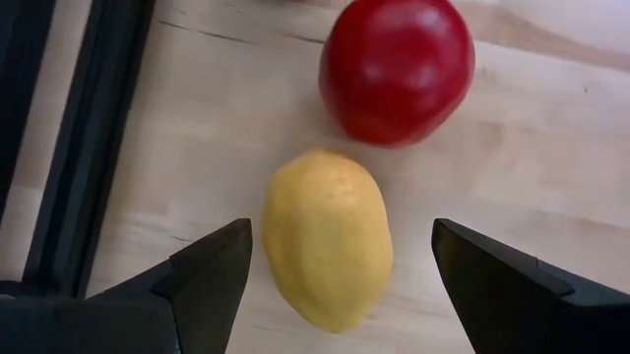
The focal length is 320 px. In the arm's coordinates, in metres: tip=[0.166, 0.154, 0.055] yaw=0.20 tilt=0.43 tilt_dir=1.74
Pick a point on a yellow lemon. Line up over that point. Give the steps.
Yellow lemon: at (328, 236)
Spot straight below the gripper: (342, 231)
Offset right in the picture ≈ -0.005 m
Offset up in the picture ≈ -0.002 m
Picture right, in the arm's axes = (cos(yaw), sin(yaw)) = (cos(0.20), sin(0.20)) = (0.980, 0.199)
Picture up, in the arm's axes = (-sin(yaw), cos(yaw)) = (-0.199, 0.980)
Move = offset right × picture right + offset up × picture up = -0.005 × (0.980, 0.199) + (-0.002) × (-0.199, 0.980) = (-0.005, -0.003) m
Goal = tip + move = (0.166, 0.154) + (-0.005, -0.003) = (0.161, 0.151) m
Distance to move = √((-0.005)² + (-0.003)²) = 0.006 m
Lined up before the move (within 0.02 m)? 0.006 < 0.02, so yes
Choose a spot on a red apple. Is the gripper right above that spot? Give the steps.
Red apple: at (396, 68)
Spot straight below the gripper: (342, 231)
Offset right in the picture ≈ 0.021 m
Offset up in the picture ≈ 0.064 m
Picture right, in the arm's axes = (cos(yaw), sin(yaw)) = (cos(0.20), sin(0.20)) = (0.980, 0.199)
Picture up, in the arm's axes = (-sin(yaw), cos(yaw)) = (-0.199, 0.980)
Move = offset right × picture right + offset up × picture up = 0.021 × (0.980, 0.199) + 0.064 × (-0.199, 0.980) = (0.008, 0.067) m
Goal = tip + move = (0.166, 0.154) + (0.008, 0.067) = (0.174, 0.221) m
Distance to move = √(0.008² + 0.067²) = 0.067 m
Lined up (within 0.02 m)? 0.067 ≥ 0.02, so no
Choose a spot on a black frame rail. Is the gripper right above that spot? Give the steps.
Black frame rail: at (89, 147)
Spot straight below the gripper: (342, 231)
Offset right in the picture ≈ -0.131 m
Offset up in the picture ≈ 0.041 m
Picture right, in the arm's axes = (cos(yaw), sin(yaw)) = (cos(0.20), sin(0.20)) = (0.980, 0.199)
Picture up, in the arm's axes = (-sin(yaw), cos(yaw)) = (-0.199, 0.980)
Move = offset right × picture right + offset up × picture up = -0.131 × (0.980, 0.199) + 0.041 × (-0.199, 0.980) = (-0.137, 0.014) m
Goal = tip + move = (0.166, 0.154) + (-0.137, 0.014) = (0.029, 0.168) m
Distance to move = √((-0.137)² + 0.014²) = 0.138 m
Lined up (within 0.02 m)? 0.138 ≥ 0.02, so no
